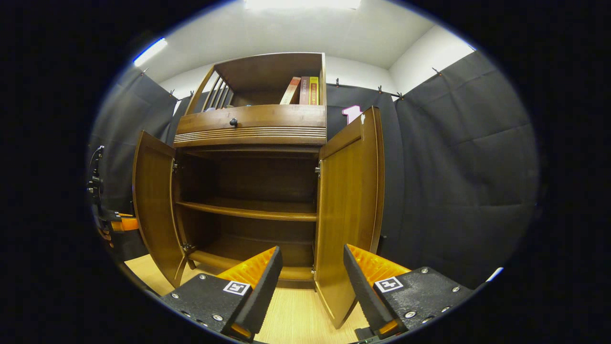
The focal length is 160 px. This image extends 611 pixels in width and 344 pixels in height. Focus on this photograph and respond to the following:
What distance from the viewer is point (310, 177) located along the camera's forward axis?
79.7 cm

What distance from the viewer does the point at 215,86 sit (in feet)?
1.97

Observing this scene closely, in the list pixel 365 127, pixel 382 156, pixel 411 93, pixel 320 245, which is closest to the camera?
pixel 382 156

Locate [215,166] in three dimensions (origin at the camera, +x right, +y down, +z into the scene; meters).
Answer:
(-0.528, -0.062, 0.768)

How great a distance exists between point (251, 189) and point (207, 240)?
16.45 inches

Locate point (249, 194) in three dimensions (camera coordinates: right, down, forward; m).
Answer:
(-0.320, 0.120, 0.799)

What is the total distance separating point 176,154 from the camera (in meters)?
0.43

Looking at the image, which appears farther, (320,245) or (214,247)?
(214,247)

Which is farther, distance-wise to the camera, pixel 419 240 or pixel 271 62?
pixel 419 240

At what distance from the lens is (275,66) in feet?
2.05

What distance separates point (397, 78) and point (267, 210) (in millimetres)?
2586

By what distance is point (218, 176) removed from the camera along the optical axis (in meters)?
0.79

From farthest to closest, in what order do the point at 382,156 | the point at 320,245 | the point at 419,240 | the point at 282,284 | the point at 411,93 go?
the point at 411,93
the point at 419,240
the point at 282,284
the point at 320,245
the point at 382,156

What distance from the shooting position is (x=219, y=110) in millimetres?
436

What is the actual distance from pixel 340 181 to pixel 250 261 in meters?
0.22

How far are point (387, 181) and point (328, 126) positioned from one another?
0.58 meters

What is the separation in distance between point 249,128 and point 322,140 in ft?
0.76

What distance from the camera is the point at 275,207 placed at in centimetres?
59.7

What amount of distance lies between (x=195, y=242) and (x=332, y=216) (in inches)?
25.95

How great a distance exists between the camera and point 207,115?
1.411 feet

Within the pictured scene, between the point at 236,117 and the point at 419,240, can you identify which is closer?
the point at 236,117

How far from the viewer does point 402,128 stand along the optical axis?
0.99m

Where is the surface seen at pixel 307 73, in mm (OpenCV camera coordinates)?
(1, -656, 690)
